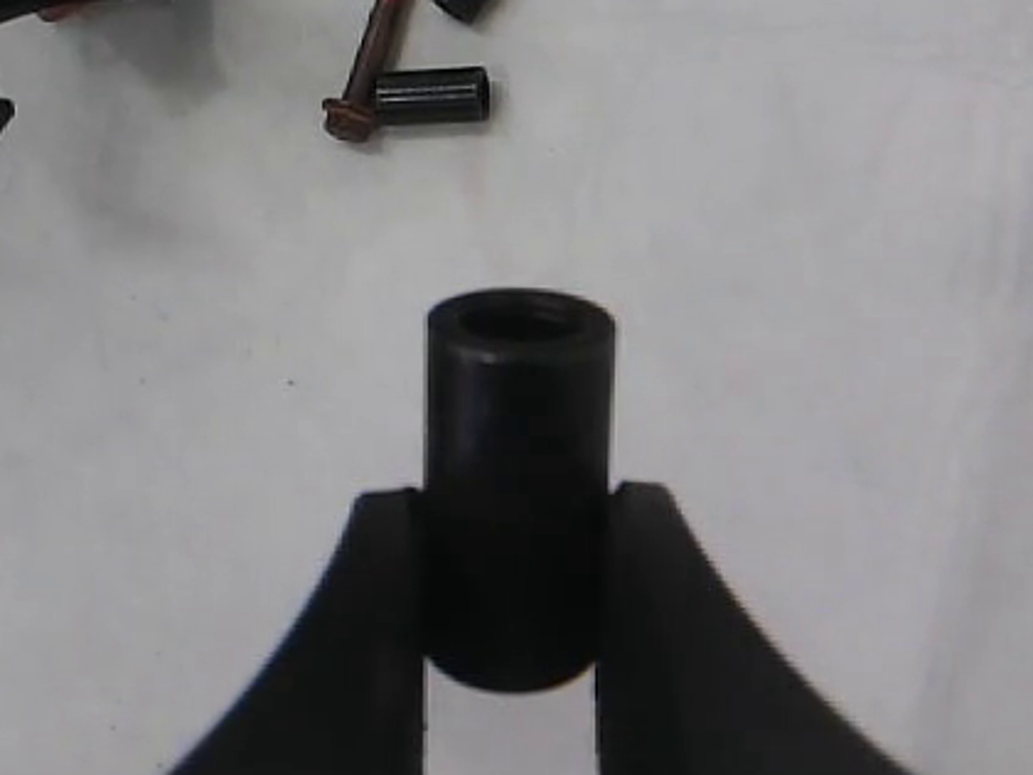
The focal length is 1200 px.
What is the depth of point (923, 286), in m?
0.355
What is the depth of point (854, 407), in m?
0.353
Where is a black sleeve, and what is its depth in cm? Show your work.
Location: (520, 434)
Endpoints: (510, 692), (522, 289)
Apparent span = √((522 − 510)² + (692 − 289)²) = 403 px
Physical span ≈ 3.8 cm
Distance from the camera = focal length × physical span ÷ apparent span = 1200 × 3.8 ÷ 403 = 11.3 cm
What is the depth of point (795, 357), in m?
0.359
